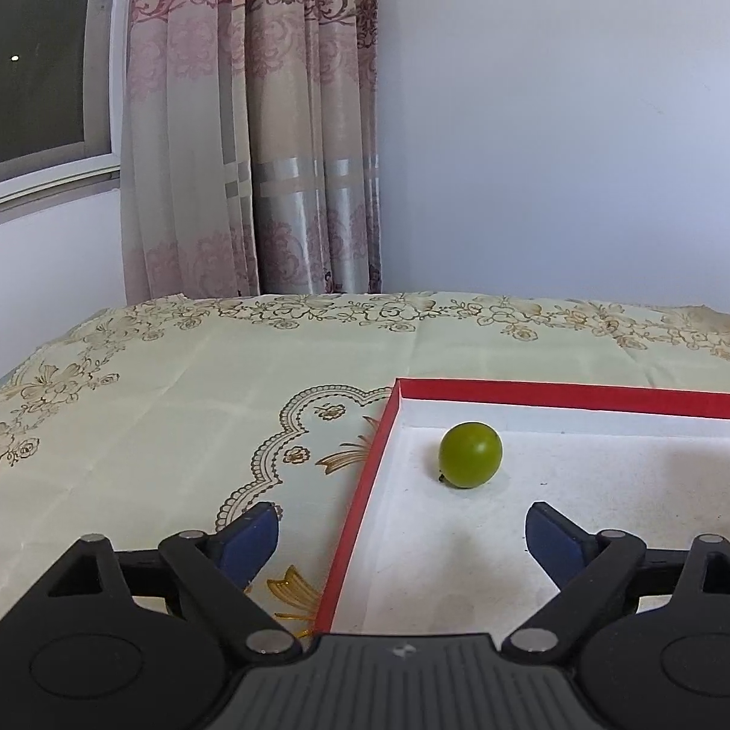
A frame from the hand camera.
Question: Can the hand, opened 20 mm, get around the green fruit?
Answer: no

Question: Checking: how far is the green fruit from my camera right now? No need to be exact.
Answer: The green fruit sits about 229 mm away.

